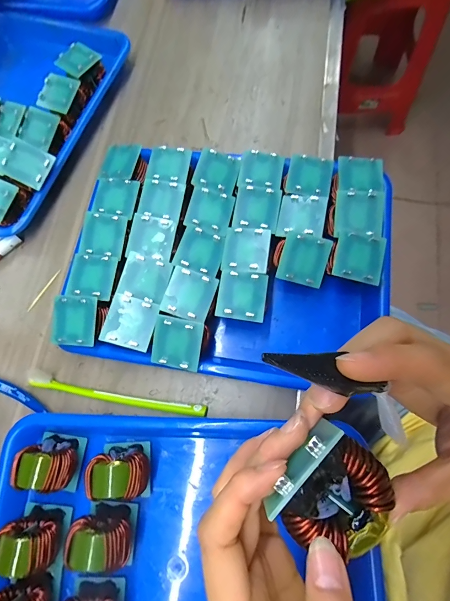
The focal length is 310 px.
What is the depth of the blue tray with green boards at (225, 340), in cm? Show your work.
Opposite edges: (60, 347), (388, 175)
Physical span across the line of sight: about 38.7 cm
Apparent span = sqrt((388 - 60)^2 + (347 - 175)^2) = 370 px
Depth = focal length * physical span / apparent span = 310 * 38.7 / 370 = 32.4 cm
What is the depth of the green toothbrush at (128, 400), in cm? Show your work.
Opposite edges: (28, 377), (206, 414)
Physical span across the line of sight: about 18.4 cm
Apparent span = sqrt((206 - 28)^2 + (414 - 377)^2) = 182 px
Depth = focal length * physical span / apparent span = 310 * 18.4 / 182 = 31.3 cm
